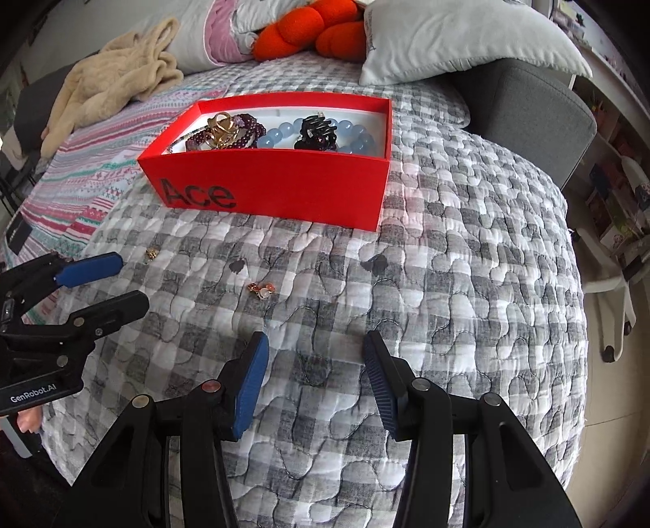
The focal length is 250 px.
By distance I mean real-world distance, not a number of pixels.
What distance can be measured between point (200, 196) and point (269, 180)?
65 mm

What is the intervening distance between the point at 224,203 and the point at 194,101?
0.427m

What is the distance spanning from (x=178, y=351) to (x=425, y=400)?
131 mm

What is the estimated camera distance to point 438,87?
345 mm

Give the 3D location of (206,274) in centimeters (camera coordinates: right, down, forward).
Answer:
(-7.2, 0.0, 15.2)

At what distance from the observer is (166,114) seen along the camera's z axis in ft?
1.362

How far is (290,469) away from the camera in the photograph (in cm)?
9.5

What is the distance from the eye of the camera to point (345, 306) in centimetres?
13.8

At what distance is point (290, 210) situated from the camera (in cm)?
16.5

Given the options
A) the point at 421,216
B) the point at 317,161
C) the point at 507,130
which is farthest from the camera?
the point at 507,130

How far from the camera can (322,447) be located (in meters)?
0.100

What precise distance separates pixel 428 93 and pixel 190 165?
1.357 feet

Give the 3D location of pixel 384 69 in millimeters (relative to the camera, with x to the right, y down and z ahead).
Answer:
(109, -336, 295)

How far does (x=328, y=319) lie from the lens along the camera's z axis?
0.134 metres

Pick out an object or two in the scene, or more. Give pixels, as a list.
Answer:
- orange plush (308,33)
- beige garment (109,89)

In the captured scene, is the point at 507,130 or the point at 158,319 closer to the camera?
the point at 158,319

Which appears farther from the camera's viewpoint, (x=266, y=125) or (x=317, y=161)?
(x=266, y=125)

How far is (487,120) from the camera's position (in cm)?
24.9
